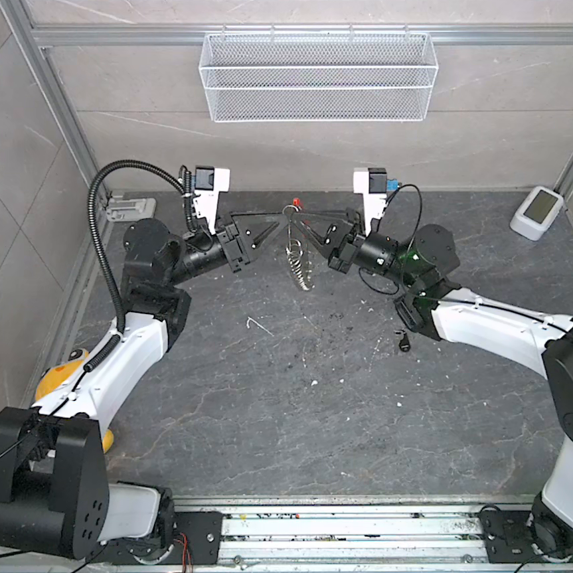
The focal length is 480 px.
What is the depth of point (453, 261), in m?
0.632
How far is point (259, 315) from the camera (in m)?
1.013
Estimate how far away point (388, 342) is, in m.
0.971
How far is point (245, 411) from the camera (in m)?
0.882
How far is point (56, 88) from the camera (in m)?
1.011
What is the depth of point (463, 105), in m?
1.073
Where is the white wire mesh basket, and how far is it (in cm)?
(241, 82), 96.3 cm
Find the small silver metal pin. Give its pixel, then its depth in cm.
(249, 319), 100.2 cm
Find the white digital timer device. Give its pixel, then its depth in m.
(532, 218), 1.130 m
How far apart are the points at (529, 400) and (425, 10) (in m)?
0.758
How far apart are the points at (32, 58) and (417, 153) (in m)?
0.854
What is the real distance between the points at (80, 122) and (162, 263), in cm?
67.5
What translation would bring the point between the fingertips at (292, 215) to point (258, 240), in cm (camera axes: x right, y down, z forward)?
-5.1, 3.6, 1.9
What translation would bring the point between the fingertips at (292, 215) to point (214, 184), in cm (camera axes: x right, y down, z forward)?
-10.4, -4.0, -4.2
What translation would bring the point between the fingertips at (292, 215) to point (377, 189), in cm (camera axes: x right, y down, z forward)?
11.8, -3.4, -3.1
